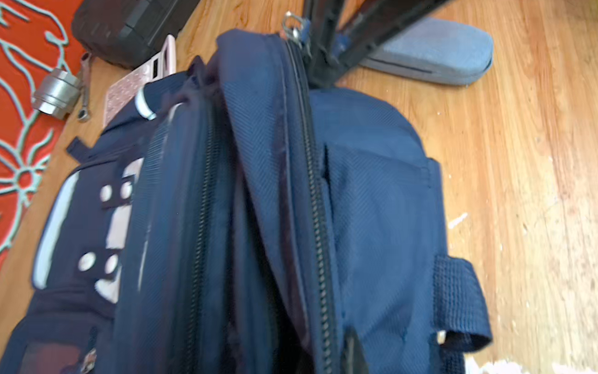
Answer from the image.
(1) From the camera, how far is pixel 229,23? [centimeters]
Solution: about 46 centimeters
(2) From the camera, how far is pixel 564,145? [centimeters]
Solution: about 24 centimeters
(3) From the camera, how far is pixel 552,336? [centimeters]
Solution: about 21 centimeters
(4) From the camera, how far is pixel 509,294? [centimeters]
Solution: about 23 centimeters
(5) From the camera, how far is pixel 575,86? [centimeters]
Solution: about 25 centimeters
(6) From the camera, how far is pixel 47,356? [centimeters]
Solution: about 32 centimeters
